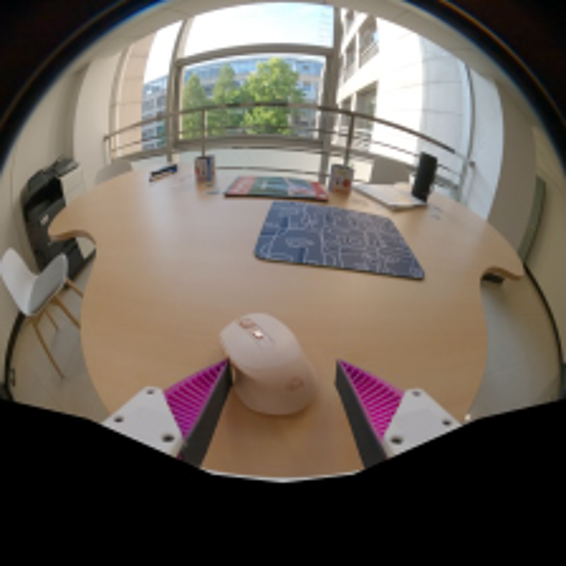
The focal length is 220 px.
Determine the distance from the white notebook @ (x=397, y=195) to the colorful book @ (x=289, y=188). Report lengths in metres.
They're about 0.415 m apart.

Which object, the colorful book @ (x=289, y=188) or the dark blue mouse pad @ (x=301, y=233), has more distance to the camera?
The colorful book lies farther out.

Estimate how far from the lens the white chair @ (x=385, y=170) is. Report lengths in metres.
I'd estimate 1.350 m.

